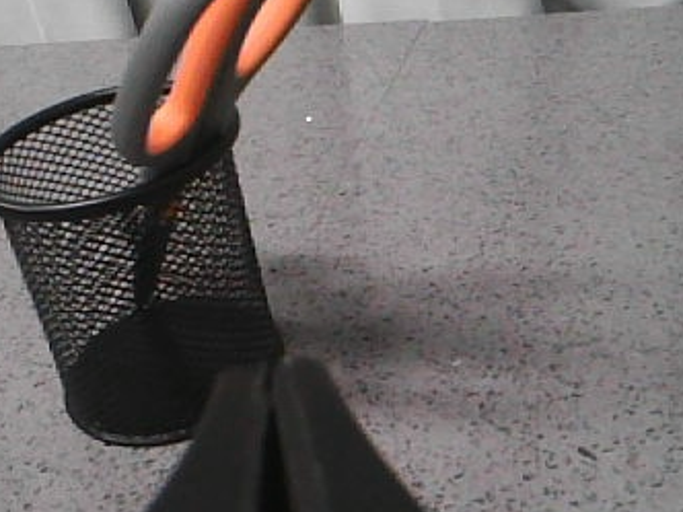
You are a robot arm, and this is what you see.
Which of these is closer to the viewer: the scissors at (208, 56) or point (210, 383)?
the scissors at (208, 56)

Tell which is farther away: point (120, 506) or point (457, 13).
point (457, 13)

Camera-wise, point (418, 397) or point (564, 214), which is closer?
point (418, 397)

